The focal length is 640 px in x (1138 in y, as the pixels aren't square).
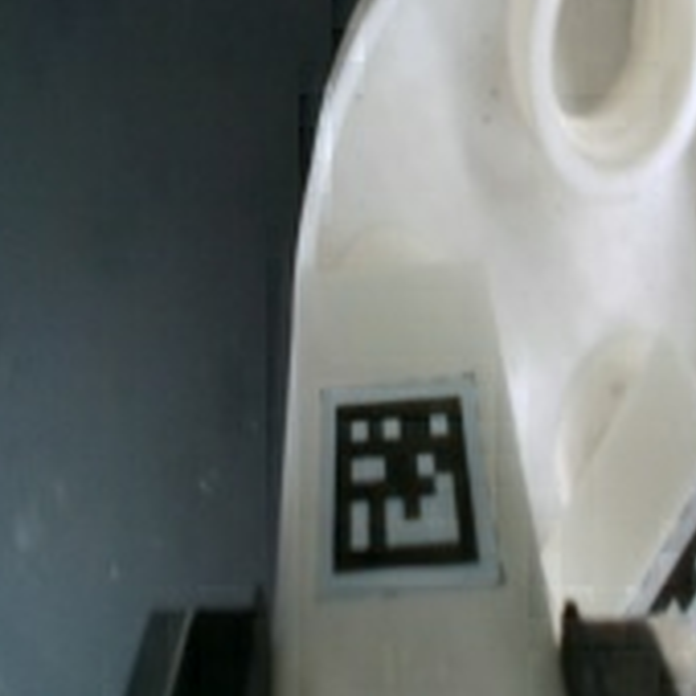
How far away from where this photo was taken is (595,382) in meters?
0.147

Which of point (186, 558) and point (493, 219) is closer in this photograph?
point (493, 219)

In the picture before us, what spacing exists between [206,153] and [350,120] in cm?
3.5

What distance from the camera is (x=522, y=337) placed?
0.146m

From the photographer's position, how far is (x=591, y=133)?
127 mm

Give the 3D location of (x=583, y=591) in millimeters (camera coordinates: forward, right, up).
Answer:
(120, 44, -26)

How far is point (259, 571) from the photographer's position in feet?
0.556

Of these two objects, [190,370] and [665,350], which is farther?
[190,370]

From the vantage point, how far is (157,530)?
0.167 m

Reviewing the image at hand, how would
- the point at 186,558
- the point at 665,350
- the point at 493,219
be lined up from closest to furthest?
the point at 665,350, the point at 493,219, the point at 186,558

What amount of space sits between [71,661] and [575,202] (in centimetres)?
14.4

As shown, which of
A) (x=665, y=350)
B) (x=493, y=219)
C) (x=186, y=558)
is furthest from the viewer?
(x=186, y=558)

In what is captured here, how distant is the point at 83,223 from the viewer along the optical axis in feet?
0.494

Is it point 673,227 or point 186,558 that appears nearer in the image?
point 673,227

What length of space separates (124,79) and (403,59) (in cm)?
6.1

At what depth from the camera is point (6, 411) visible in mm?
161

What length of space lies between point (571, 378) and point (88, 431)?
0.116 metres

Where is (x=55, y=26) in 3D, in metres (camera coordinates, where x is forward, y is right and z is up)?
(0.141, -0.063, 0.039)

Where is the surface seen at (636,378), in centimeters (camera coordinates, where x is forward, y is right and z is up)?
(12.3, 5.6, -0.3)

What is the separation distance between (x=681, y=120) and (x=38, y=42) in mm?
130

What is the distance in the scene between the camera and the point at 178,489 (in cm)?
16.5

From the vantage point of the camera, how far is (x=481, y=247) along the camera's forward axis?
141 millimetres

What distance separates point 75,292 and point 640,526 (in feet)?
0.411
